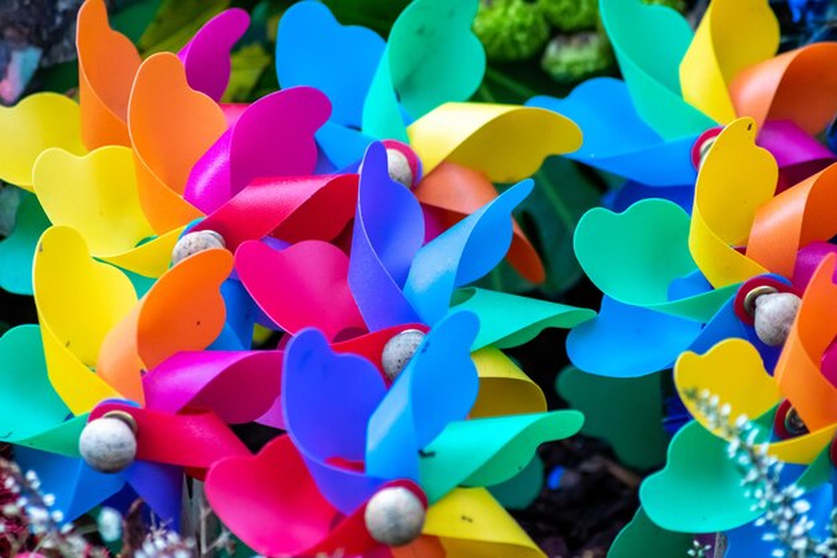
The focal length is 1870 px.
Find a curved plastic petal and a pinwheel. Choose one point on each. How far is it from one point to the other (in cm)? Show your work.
Curved plastic petal: at (383, 244), depth ≈ 63.0 cm
Pinwheel: at (404, 285), depth ≈ 62.5 cm
Offset in the image plane ≈ 1.6 cm
Depth offset = 63.0 - 62.5 = 0.5 cm
Straight-line distance = sqrt(offset in the image plane^2 + depth offset^2) = sqrt(1.6^2 + 0.5^2) = 1.7 cm
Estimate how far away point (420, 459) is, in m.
0.56
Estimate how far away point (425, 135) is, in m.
0.68
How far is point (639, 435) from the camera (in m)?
0.77
